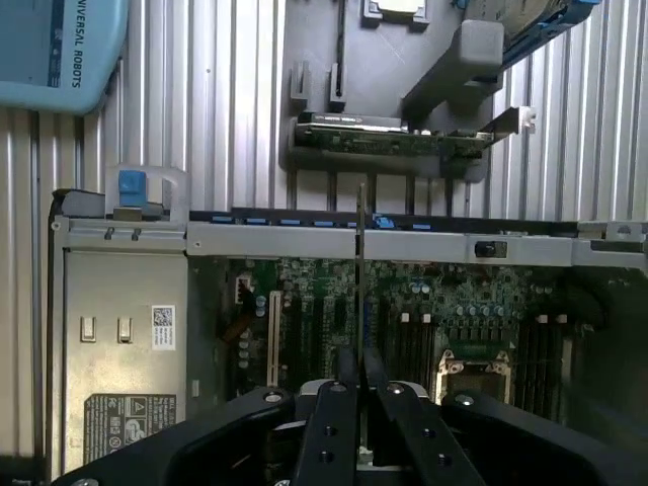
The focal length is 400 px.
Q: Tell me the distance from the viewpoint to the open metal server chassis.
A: Approx. 22cm
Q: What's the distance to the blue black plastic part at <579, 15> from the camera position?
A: Approx. 24cm
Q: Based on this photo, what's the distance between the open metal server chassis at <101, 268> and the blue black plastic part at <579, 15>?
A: Approx. 32cm
